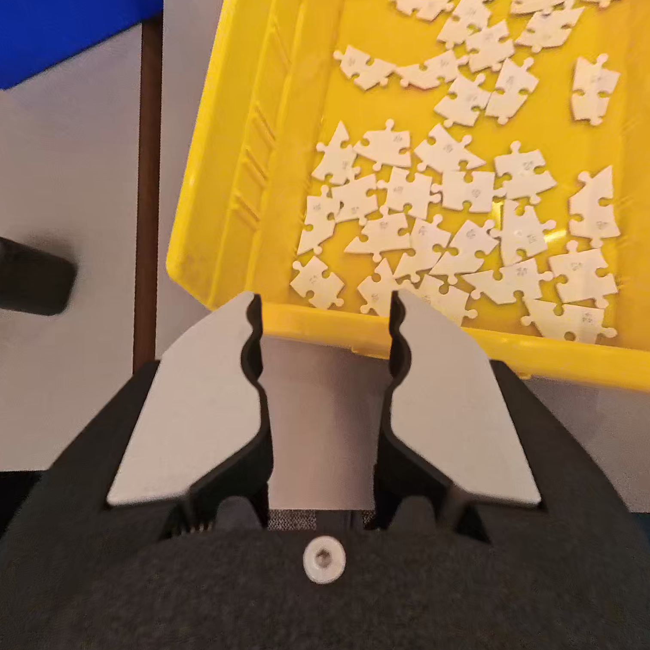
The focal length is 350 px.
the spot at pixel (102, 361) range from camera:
10 in.
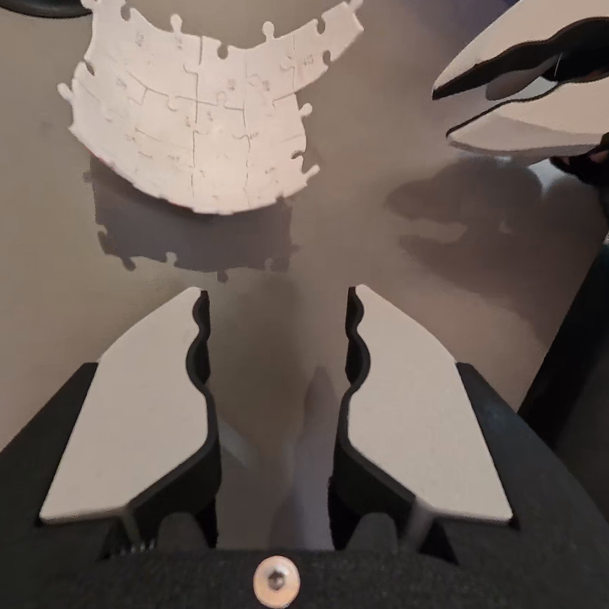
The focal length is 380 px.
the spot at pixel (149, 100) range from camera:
6 in.
